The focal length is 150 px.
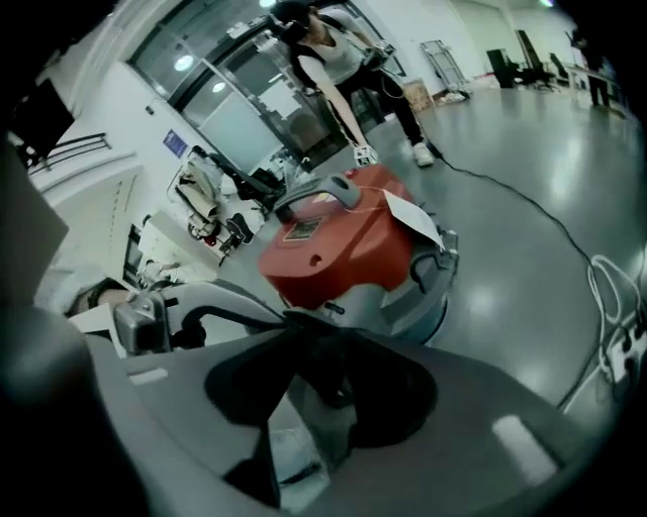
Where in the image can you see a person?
[334,52]

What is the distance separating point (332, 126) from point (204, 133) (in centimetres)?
215.0

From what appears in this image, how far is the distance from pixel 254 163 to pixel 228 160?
457 mm

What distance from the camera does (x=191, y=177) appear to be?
1781 mm

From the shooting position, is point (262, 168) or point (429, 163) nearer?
point (429, 163)

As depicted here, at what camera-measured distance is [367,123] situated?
2.065m

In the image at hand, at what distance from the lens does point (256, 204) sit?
226.0cm

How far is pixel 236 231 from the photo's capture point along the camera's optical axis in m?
2.051

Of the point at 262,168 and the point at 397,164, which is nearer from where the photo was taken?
the point at 397,164

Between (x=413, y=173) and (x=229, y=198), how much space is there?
2.272m

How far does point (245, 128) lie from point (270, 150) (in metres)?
0.568

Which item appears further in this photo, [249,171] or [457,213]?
[249,171]

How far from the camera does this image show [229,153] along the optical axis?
2096 millimetres

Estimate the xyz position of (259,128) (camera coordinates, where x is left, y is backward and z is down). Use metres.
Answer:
(0.987, -1.944, -2.031)

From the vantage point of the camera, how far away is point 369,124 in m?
2.081

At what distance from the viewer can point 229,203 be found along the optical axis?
2006 millimetres

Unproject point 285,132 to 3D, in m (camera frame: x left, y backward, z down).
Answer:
(0.565, -2.045, -1.969)

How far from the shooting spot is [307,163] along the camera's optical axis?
7.303ft
